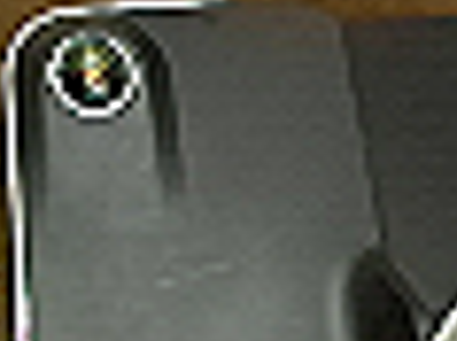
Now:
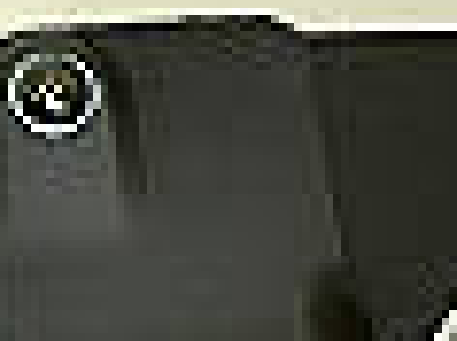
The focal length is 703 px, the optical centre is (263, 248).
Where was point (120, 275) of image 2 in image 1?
[158, 255]
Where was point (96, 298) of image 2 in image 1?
[135, 277]
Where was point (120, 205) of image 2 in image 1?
[157, 186]
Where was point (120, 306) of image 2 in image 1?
[158, 285]
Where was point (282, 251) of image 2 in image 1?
[318, 232]
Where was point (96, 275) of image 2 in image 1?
[135, 254]
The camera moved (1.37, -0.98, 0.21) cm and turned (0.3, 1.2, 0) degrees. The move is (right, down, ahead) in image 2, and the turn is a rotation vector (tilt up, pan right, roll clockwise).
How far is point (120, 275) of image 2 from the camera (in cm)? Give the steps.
In image 1: (158, 255)
Lens distortion: small
With the camera's turn undone = (158, 255) rotated by (-0.3, -1.2, 0) degrees = (143, 259)
Shift in x = 143 - 120 = 23 px
Pixels from centre = 143 - 263 = -120 px
Depth = (focal length * move right - pixels from centre * move ahead) / shift = (703 * 1.37 - (-120) * 0.21) / 23 = (963.11 - (-25.2)) / 23 = 988.31 / 23 = 43.0 cm
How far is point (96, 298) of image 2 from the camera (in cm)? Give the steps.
In image 1: (135, 277)
Lens distortion: small
With the camera's turn undone = (135, 277) rotated by (-0.3, -1.2, 0) degrees = (120, 281)
Shift in x = 120 - 96 = 24 px
Pixels from centre = 120 - 263 = -143 px
Depth = (focal length * move right - pixels from centre * move ahead) / shift = (703 * 1.37 - (-143) * 0.21) / 24 = (963.11 - (-30.03)) / 24 = 993.14 / 24 = 41.4 cm
